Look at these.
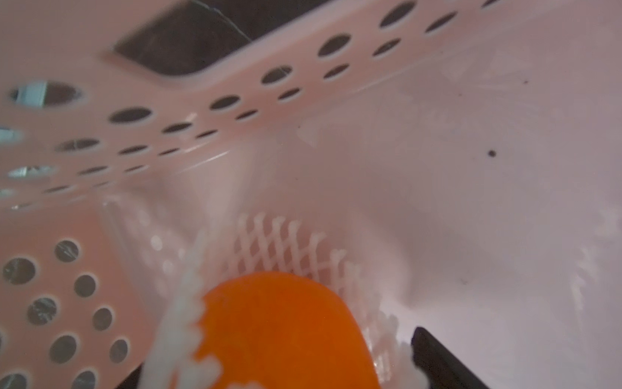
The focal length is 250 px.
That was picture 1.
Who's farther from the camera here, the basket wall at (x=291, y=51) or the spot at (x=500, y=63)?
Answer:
the spot at (x=500, y=63)
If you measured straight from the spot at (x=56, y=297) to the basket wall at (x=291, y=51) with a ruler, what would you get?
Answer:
roughly 0.108 metres
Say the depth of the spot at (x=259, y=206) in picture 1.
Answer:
roughly 0.105 metres
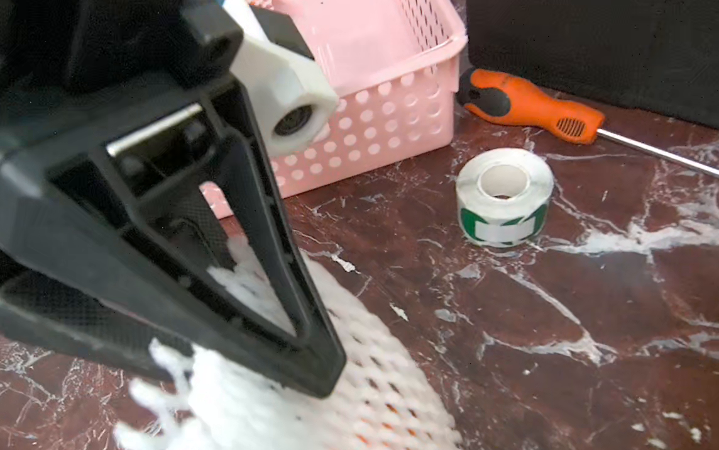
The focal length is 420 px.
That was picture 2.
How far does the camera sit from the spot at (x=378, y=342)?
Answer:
roughly 0.137 metres
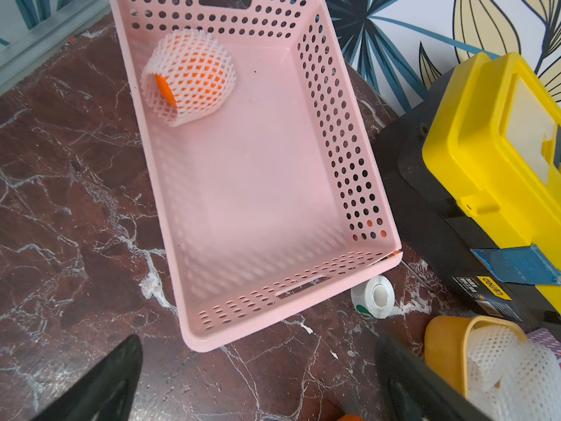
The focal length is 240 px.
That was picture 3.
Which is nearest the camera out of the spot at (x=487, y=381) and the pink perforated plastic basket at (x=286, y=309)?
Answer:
the pink perforated plastic basket at (x=286, y=309)
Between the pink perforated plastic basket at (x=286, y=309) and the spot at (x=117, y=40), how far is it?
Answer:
roughly 0.348 metres
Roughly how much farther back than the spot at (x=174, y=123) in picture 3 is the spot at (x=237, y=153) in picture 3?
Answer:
roughly 0.058 metres
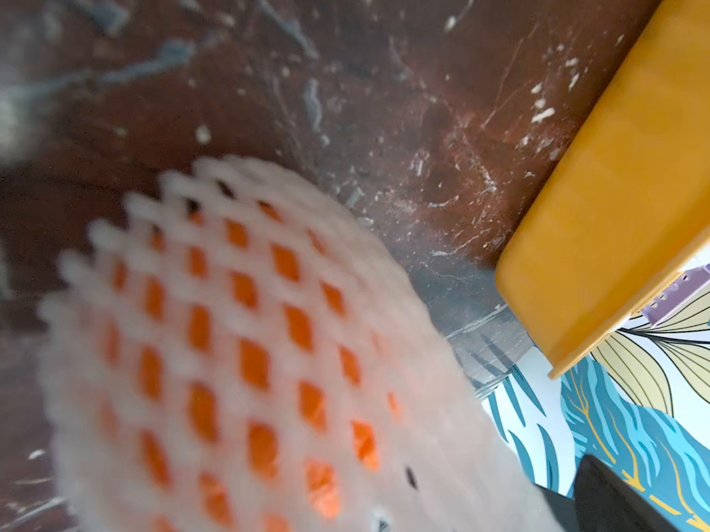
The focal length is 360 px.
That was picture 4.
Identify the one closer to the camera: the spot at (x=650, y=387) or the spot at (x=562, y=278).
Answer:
the spot at (x=562, y=278)
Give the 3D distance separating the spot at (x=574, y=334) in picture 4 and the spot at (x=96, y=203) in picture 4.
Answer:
roughly 0.171 metres
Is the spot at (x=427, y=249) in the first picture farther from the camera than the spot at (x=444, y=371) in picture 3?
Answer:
no
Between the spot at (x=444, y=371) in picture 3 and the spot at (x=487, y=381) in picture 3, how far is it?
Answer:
roughly 0.049 metres
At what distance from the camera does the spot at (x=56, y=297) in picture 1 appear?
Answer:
roughly 0.082 metres
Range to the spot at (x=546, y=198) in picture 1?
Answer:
roughly 0.094 metres
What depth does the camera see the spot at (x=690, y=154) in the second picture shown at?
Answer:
roughly 0.288 metres
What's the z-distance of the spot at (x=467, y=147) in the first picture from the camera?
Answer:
roughly 0.094 metres
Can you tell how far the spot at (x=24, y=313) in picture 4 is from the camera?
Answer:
roughly 0.083 metres
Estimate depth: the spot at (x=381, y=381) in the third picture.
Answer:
roughly 0.095 metres
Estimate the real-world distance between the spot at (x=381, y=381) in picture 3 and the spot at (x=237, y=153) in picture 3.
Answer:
roughly 0.269 metres
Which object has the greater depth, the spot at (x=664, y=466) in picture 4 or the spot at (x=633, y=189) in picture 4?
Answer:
the spot at (x=664, y=466) in picture 4
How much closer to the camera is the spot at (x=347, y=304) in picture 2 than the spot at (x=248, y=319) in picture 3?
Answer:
0.061 metres
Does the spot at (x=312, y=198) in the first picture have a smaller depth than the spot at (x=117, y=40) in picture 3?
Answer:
yes
